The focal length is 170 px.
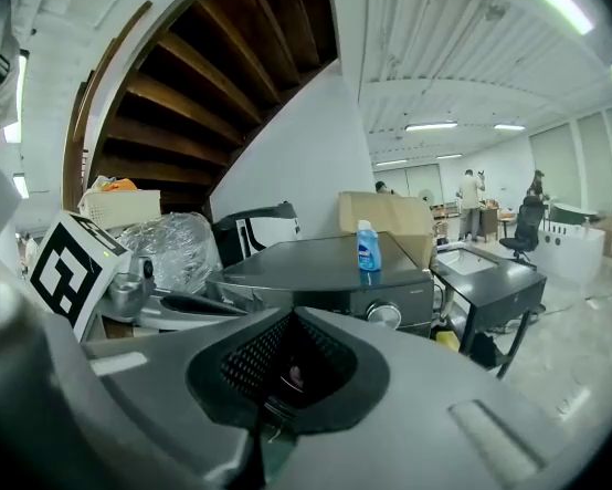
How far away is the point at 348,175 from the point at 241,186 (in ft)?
3.52

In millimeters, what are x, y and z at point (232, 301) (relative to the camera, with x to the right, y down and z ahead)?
(-183, 145, 394)

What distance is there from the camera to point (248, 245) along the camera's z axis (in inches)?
44.36

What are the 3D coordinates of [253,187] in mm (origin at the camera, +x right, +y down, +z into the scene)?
(-524, -570, 1558)

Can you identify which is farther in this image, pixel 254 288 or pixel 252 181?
pixel 252 181

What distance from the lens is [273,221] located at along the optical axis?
1.11 metres

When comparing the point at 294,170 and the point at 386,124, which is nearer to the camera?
the point at 294,170

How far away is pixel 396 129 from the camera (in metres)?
3.02

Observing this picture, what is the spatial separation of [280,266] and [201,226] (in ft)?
1.48

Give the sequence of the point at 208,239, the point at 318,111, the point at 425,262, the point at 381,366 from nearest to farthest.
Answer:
1. the point at 381,366
2. the point at 208,239
3. the point at 425,262
4. the point at 318,111

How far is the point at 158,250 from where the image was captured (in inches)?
17.79

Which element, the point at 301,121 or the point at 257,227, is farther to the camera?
the point at 301,121

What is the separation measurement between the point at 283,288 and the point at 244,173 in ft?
5.10

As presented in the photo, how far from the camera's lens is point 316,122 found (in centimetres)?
135.0

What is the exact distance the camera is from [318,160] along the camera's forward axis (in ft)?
4.74

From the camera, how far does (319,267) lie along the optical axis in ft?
1.37

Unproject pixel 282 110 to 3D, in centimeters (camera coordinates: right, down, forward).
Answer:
(-22.3, -131.8, 132.8)

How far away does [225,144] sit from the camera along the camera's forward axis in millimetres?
1298

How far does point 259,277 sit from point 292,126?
1.55 meters

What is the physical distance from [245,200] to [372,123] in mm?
3032

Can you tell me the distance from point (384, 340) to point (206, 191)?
2.04 m

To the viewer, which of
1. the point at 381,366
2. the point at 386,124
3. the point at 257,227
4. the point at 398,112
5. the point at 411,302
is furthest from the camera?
the point at 386,124

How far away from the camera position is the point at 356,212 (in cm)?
88.7
